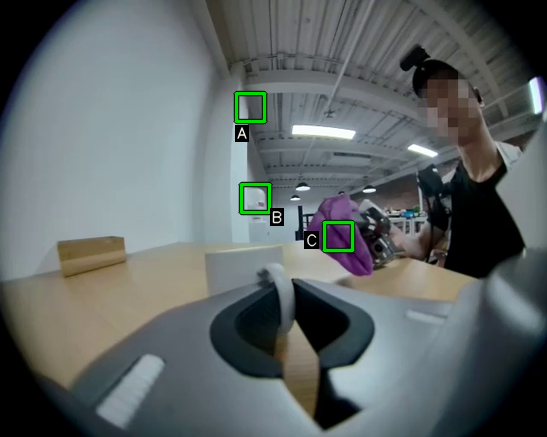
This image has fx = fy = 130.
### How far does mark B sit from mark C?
1.58m

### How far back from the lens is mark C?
0.18m

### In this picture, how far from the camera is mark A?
1.85m

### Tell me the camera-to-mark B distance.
1.69m

